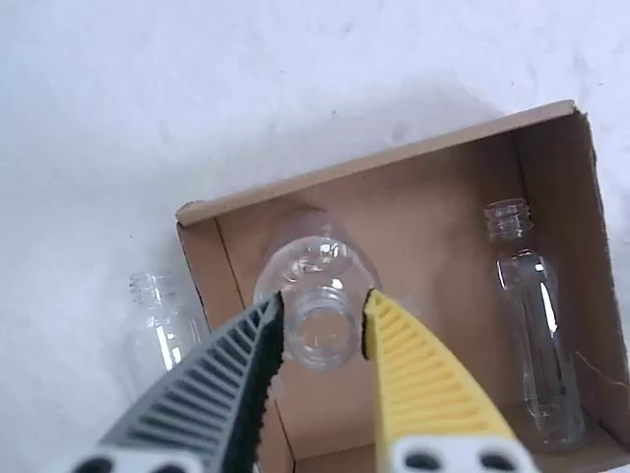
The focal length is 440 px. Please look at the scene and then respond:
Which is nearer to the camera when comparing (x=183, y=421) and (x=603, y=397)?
(x=183, y=421)

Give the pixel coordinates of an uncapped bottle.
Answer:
(318,259)

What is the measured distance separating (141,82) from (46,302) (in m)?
0.113

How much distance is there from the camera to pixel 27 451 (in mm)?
226

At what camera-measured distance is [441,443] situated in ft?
0.261

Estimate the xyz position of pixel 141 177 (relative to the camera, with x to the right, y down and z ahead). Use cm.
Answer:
(-8.0, -2.8, 20.6)

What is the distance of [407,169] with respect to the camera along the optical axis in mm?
208

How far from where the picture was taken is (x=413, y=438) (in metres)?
0.082

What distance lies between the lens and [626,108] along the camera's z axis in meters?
0.212

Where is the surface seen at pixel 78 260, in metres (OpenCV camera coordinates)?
(-0.112, 0.010, 0.211)

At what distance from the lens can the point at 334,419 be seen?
229 millimetres

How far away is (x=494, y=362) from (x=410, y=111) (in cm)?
13.1

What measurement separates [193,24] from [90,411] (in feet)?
0.631

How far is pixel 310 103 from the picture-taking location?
0.203 metres

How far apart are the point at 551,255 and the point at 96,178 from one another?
211 millimetres

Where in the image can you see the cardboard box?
[395,163]

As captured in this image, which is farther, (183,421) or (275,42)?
(275,42)

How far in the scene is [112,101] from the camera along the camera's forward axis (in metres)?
0.200

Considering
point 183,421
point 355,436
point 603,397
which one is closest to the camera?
point 183,421
